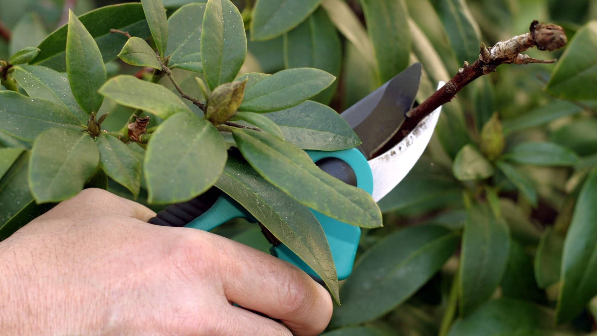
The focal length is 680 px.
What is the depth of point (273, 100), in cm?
30.6
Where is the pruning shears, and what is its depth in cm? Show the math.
Pixel: (340, 166)
Endpoints: (156, 223), (440, 111)
Apparent size = √((440 − 156)² + (223 − 111)²) = 305 px
True size ≈ 16.8 cm
Distance = focal length × true size ÷ apparent size = 680 × 16.8 ÷ 305 = 37.5 cm
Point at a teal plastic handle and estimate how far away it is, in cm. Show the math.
Pixel: (330, 225)
Endpoints: (185, 225), (371, 191)
Apparent size = √((371 − 185)² + (225 − 191)²) = 189 px
True size ≈ 10.0 cm
Distance = focal length × true size ÷ apparent size = 680 × 10.0 ÷ 189 = 36.0 cm
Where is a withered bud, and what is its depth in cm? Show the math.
Pixel: (225, 101)
Endpoints: (209, 121), (245, 78)
Apparent size = √((245 − 209)² + (121 − 78)²) = 56 px
True size ≈ 2.4 cm
Distance = focal length × true size ÷ apparent size = 680 × 2.4 ÷ 56 = 29.1 cm
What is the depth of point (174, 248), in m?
0.315
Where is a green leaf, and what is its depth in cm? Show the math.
Pixel: (306, 179)
Endpoints: (232, 133), (380, 225)
Apparent size = √((380 − 232)² + (225 − 133)²) = 174 px
True size ≈ 7.5 cm
Distance = focal length × true size ÷ apparent size = 680 × 7.5 ÷ 174 = 29.3 cm
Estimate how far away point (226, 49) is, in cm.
31.2
